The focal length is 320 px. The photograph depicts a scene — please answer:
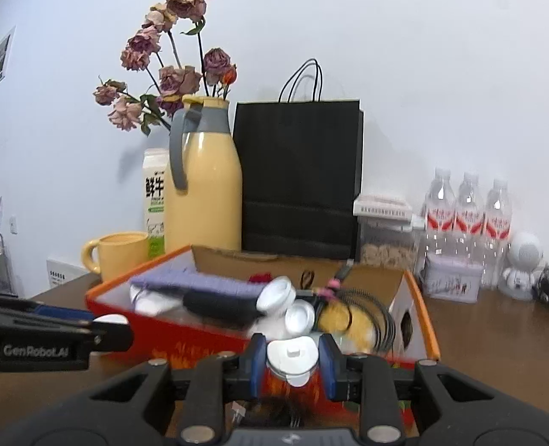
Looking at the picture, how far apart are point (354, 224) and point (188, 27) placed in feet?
2.248

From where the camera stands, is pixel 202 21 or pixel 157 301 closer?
pixel 157 301

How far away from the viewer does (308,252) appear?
58.4cm

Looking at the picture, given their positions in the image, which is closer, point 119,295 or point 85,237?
point 119,295

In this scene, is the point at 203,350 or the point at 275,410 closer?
the point at 275,410

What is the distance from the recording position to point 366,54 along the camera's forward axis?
0.602 metres

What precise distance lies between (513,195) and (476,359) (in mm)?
419

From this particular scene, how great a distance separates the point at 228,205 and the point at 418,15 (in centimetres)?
58.8

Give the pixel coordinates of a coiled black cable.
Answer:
(373, 317)

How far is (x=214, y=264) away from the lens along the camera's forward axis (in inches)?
18.79

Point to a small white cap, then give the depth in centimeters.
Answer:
(292,355), 11.3 centimeters

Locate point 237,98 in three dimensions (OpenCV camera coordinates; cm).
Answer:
(-8.9, -30.1, 71.8)

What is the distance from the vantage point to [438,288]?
1.597ft

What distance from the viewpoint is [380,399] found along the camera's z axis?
0.063 m

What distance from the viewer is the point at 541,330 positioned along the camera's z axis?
13.73 inches

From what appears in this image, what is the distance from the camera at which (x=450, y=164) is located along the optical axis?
1.891 feet

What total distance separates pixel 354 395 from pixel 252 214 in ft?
1.801

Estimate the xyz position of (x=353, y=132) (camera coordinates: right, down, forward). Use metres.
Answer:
(0.134, -0.158, 0.522)

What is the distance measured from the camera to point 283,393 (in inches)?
8.86
